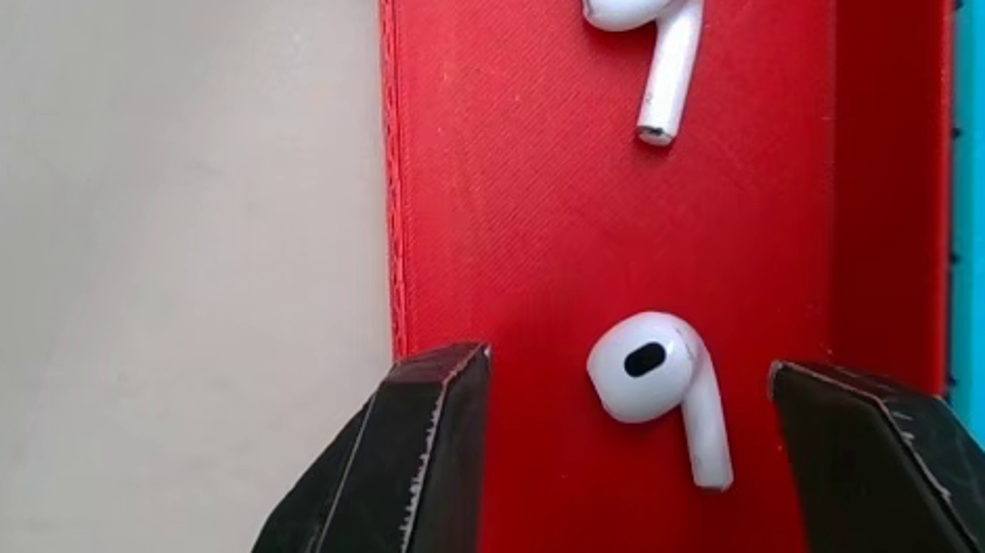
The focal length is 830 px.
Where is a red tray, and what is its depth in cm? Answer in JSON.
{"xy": [789, 229], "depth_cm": 13.6}
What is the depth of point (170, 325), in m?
0.122
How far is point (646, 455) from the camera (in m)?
0.132
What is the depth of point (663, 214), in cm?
13.3
